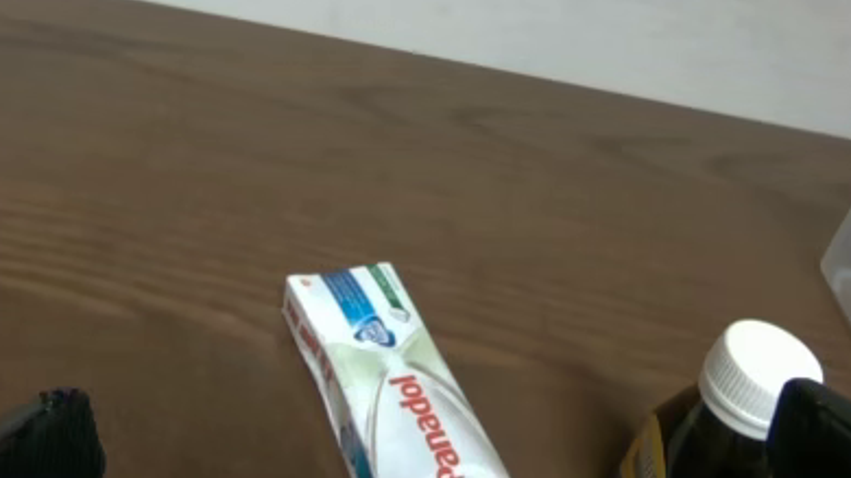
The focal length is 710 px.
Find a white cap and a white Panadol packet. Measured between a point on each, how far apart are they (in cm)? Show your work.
White cap: at (758, 374), depth ≈ 20.3 cm
White Panadol packet: at (398, 411), depth ≈ 26.3 cm
Gap in the image plane ≈ 11.0 cm
Depth gap = 26.3 − 20.3 = 6.0 cm
Total distance = √(gap in the image plane² + depth gap²) = √(11.0² + 6.0²) = 12.5 cm
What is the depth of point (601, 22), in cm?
59.7
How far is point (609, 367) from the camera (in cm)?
34.9
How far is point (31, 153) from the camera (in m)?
0.405
